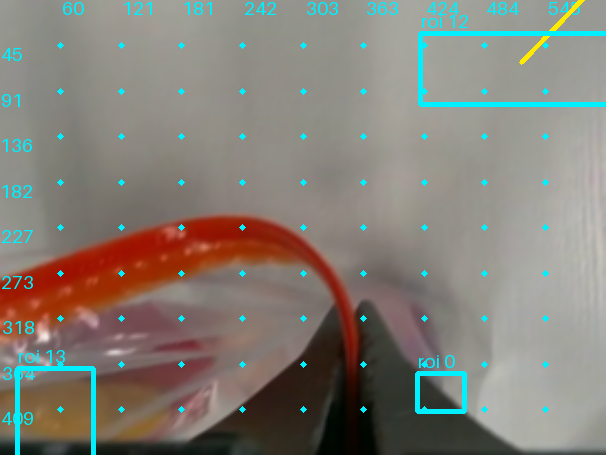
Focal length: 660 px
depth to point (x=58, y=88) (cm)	35
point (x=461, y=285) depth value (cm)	31
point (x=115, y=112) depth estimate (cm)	35
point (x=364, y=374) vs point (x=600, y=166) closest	point (x=364, y=374)
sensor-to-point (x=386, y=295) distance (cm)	32
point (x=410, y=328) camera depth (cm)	31
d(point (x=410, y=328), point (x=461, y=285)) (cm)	3
